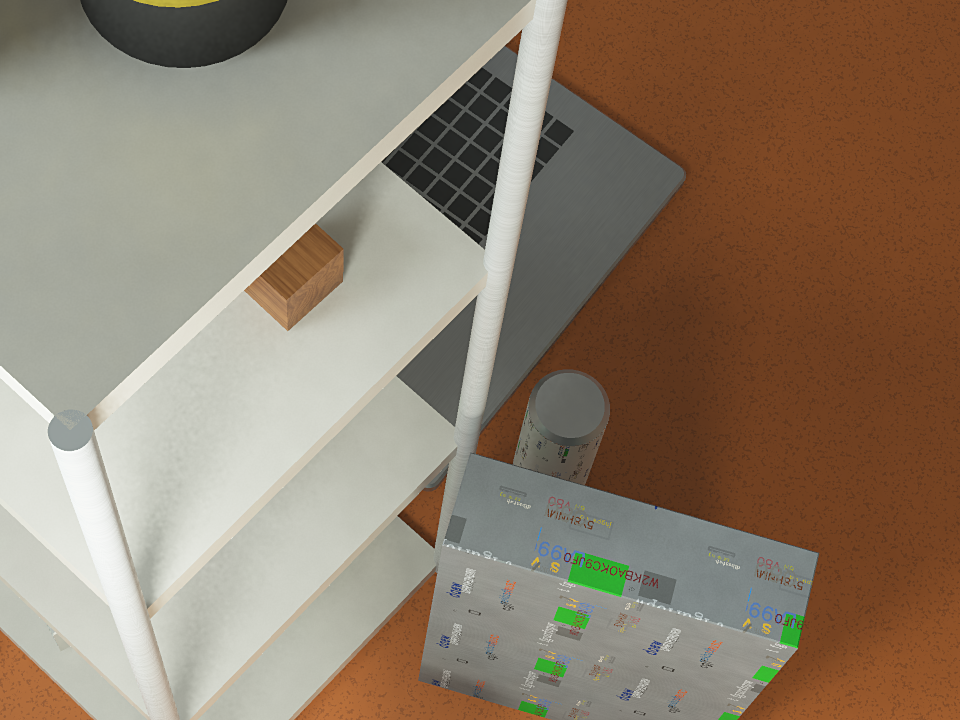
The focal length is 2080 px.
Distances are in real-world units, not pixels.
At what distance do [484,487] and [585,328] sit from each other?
39.9cm

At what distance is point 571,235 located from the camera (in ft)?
4.980

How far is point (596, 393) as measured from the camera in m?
1.341

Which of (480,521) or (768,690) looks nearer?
(480,521)

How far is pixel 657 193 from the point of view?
5.039ft

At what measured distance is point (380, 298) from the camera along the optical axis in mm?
959

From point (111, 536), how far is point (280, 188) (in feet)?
0.488

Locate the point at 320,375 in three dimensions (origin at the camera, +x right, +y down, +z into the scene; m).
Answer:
(-0.072, 0.007, 0.942)

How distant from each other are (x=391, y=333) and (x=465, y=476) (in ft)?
0.625

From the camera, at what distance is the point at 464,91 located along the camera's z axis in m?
1.556

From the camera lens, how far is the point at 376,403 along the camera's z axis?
3.924ft

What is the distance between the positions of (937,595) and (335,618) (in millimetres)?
419

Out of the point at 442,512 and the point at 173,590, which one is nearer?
the point at 173,590

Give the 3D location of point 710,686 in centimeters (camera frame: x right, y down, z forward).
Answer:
(13.5, 19.1, 121.4)

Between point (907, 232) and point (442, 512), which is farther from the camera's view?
point (907, 232)

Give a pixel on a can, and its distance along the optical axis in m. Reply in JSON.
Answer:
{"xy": [563, 425], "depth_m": 1.331}

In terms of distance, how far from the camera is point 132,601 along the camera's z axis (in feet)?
2.761

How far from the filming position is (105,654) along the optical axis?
1130 mm
